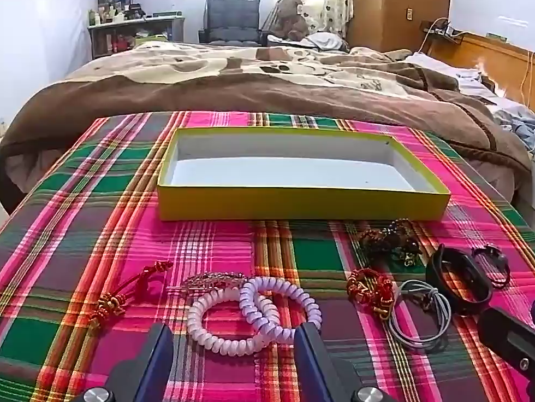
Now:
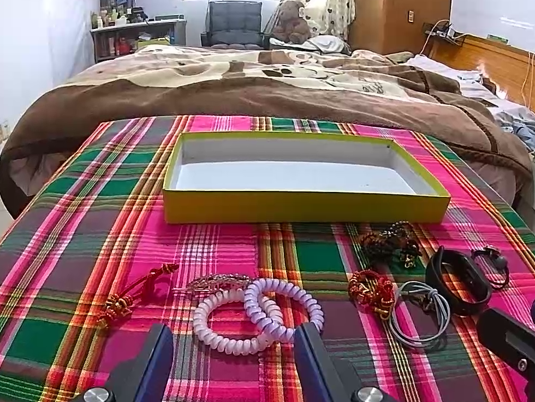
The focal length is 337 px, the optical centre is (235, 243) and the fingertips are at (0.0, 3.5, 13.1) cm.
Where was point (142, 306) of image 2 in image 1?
[135, 305]
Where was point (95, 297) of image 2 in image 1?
[87, 296]
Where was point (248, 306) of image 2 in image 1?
[244, 305]
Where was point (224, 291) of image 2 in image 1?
[219, 290]
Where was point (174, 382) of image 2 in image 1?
[169, 384]
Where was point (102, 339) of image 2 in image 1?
[94, 339]
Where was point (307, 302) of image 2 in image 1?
[304, 301]
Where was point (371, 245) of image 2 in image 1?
[370, 243]
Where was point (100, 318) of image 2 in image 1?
[92, 317]
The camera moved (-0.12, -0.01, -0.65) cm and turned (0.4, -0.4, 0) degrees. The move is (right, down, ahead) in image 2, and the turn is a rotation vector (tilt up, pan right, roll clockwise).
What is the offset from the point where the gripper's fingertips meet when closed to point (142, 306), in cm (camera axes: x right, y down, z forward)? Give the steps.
Same point in image 1: (135, 305)
Lens distortion: small
Corrected for the turn = (135, 305) rotated by (-0.4, 0.4, 0) degrees = (137, 307)
Parallax in x = 137 − 142 = -5 px, too small to triangulate
Depth by eye ≈ 22.1 cm
Right of the camera ≈ -6.4 cm
Down from the camera ≈ 4.3 cm
From the fingertips = (right, down, depth) − fingertips = (-6.4, 4.3, 22.1) − (0.0, 3.5, 13.1) = (-6.4, 0.8, 9.0) cm
Between the fingers? no
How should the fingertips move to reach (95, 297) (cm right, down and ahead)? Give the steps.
Same point in image 1: (87, 296)
Lens distortion: too large to triangulate
Depth by eye ≈ 22.4 cm
Right of the camera ≈ -10.1 cm
Down from the camera ≈ 3.9 cm
From the fingertips = (right, down, depth) − fingertips = (-10.1, 3.9, 22.4) − (0.0, 3.5, 13.1) = (-10.1, 0.4, 9.3) cm
Between the fingers? no
